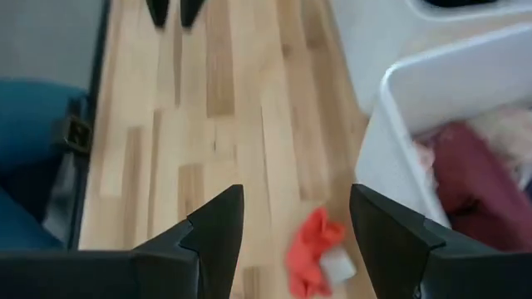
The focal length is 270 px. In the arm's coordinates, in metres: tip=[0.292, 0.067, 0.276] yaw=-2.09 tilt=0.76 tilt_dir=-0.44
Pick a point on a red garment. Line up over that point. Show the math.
Red garment: pixel (315, 250)
Where the gripper would land: (293, 241)
Error right in the picture ≈ 0.027 m
Error up in the picture ≈ -0.010 m
Picture right, in the arm's axes = (cos(yaw), sin(yaw)) = (cos(-2.09), sin(-2.09)) = (-0.496, -0.868)
Picture up, in the arm's axes = (-sin(yaw), cos(yaw)) = (0.868, -0.496)
Move = error right × picture right + error up × picture up = 0.027 × (-0.496, -0.868) + (-0.010) × (0.868, -0.496) = (-0.022, -0.018) m
Target = tip + move = (0.292, 0.067) + (-0.022, -0.018) = (0.270, 0.049) m
Distance to move = √((-0.022)² + (-0.018)²) = 0.028 m
Lined up to begin with (within 0.02 m)? 0.028 ≥ 0.02, so no
